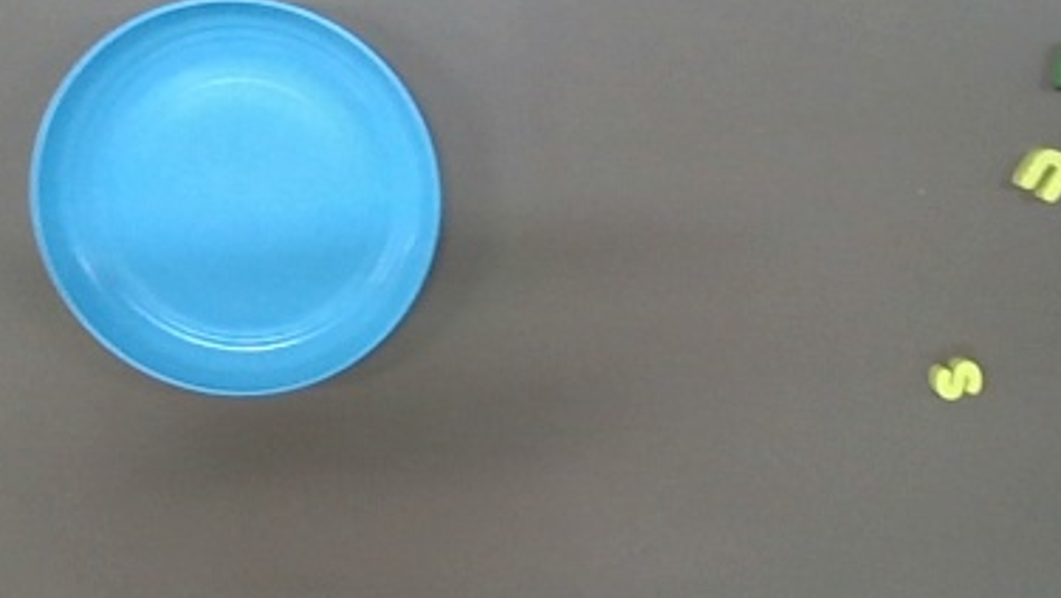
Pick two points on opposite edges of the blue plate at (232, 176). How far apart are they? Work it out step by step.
True size: about 19.6 cm
Opposite edges: (32, 196), (438, 196)
Size in pixels = 438 - 32 = 406 px
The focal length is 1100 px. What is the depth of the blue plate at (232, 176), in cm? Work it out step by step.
Depth = focal length * true size / size in pixels = 1100 * 19.6 / 406 = 53.1 cm
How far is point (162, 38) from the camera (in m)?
0.52
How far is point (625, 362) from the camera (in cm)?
58.0
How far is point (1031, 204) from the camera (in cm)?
56.6
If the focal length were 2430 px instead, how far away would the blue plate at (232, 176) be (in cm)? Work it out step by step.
Depth = focal length * true size / size in pixels = 2430 * 19.6 / 406 = 117.3 cm
